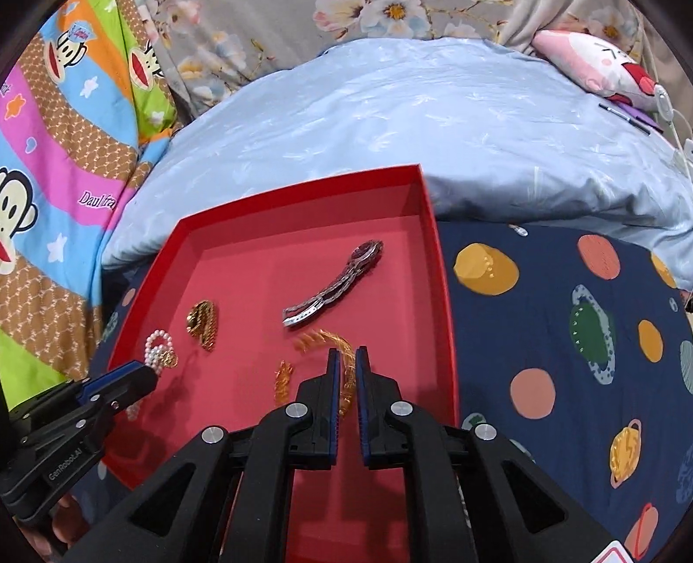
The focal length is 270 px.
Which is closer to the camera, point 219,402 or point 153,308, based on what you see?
point 219,402

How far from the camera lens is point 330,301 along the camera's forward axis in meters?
0.182

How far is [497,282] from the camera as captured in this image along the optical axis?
0.163 meters

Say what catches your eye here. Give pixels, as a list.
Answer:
- gold bangle [346,367]

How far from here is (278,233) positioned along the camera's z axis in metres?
0.247

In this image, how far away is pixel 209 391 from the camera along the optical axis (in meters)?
0.169

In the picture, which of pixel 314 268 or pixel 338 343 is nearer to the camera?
pixel 338 343

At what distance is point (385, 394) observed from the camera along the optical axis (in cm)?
8.9

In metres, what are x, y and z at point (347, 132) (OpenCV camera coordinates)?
(0.001, -0.173, 0.280)

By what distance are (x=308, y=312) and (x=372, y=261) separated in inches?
2.34

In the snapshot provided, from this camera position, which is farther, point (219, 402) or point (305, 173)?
point (305, 173)

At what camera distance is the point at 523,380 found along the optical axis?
0.122 m

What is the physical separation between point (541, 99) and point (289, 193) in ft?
1.467

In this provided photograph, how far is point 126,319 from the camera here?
17.2 centimetres

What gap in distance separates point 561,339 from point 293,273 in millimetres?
202

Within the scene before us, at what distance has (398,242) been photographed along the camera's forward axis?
0.205 m

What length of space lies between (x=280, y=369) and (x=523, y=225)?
21.8 cm

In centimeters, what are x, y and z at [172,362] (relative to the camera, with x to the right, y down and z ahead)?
(-12.7, 5.7, 16.1)
